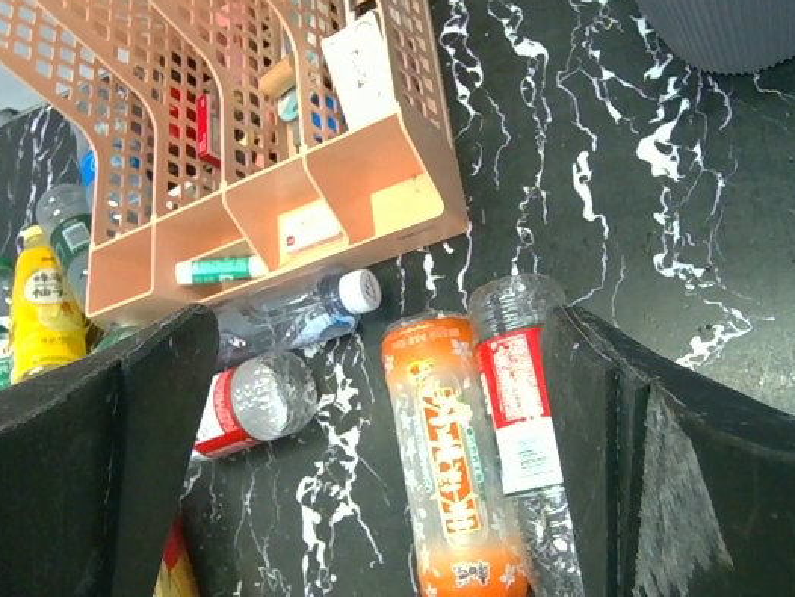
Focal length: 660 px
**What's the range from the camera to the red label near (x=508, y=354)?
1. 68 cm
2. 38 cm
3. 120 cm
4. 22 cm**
2.

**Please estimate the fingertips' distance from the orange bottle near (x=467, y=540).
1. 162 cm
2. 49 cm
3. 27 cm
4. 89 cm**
3.

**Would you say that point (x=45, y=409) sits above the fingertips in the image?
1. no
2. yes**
1.

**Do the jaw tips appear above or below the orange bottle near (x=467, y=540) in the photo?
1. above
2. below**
1.

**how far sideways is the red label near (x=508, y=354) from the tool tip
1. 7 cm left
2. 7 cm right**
2.

